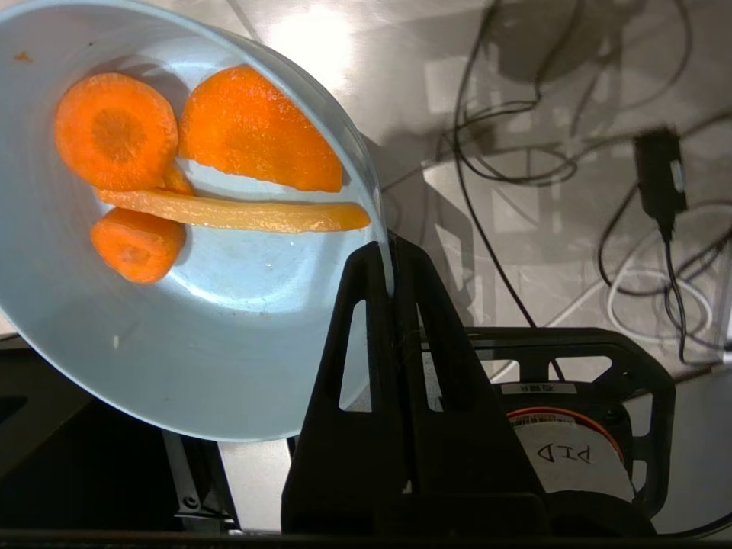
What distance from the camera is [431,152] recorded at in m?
0.751

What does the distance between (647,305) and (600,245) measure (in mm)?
142

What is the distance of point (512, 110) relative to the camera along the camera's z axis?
2.330ft

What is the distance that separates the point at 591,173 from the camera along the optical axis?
0.739 m

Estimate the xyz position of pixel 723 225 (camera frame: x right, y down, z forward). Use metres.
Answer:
(0.533, -0.074, 0.751)

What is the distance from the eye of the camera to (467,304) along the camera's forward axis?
85.6cm

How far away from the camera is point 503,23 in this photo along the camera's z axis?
66.2 centimetres

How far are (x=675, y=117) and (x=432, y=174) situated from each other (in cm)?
34.0

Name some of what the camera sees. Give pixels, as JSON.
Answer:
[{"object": "dish", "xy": [87, 342]}, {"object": "scraps", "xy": [116, 130]}]

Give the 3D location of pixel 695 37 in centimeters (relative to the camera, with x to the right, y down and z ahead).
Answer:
(42.5, -30.6, 64.7)

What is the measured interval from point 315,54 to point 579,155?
41.2 cm

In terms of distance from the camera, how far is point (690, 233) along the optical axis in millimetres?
764

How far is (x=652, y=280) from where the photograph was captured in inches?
31.73

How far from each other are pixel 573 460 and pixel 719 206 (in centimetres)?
65.4

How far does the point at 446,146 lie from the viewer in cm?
74.4
